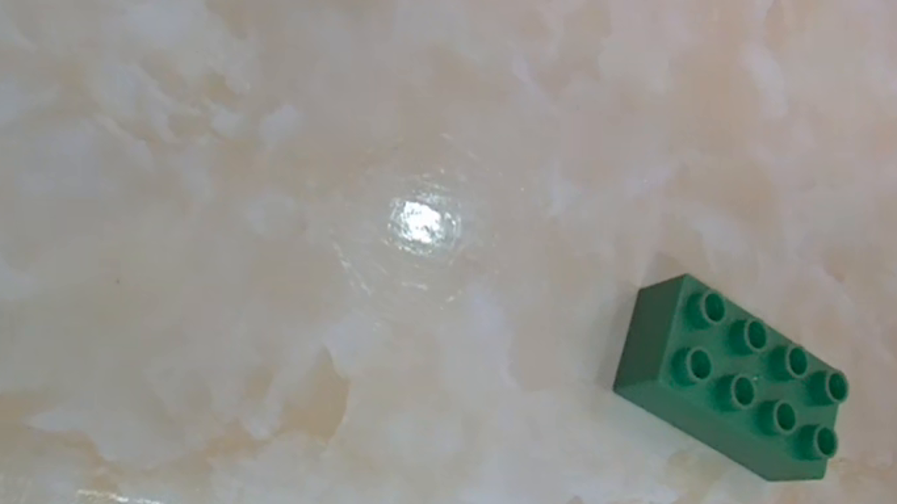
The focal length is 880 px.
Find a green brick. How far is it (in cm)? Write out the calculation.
Location: (721, 374)
Opposite edges: (630, 321), (837, 441)
Size in the image = √((837 − 630)² + (441 − 321)²) = 239 px
True size ≈ 6.8 cm
Depth = focal length × true size ÷ size in the image = 880 × 6.8 ÷ 239 = 25.0 cm
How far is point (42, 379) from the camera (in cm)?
18.9
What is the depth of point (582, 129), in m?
0.257
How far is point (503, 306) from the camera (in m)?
0.239
